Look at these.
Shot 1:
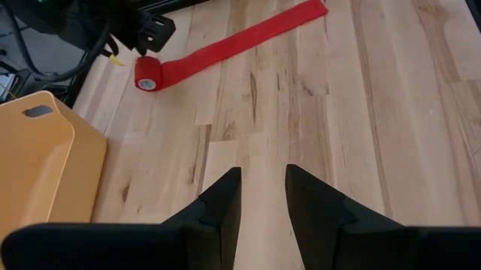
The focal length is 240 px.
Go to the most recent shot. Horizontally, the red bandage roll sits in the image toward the left.
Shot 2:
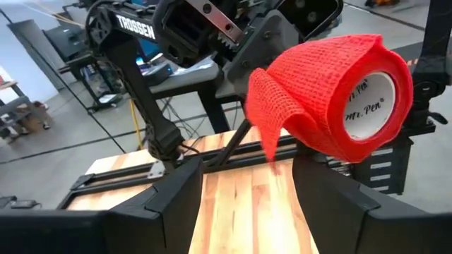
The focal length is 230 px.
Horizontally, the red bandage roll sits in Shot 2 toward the right.
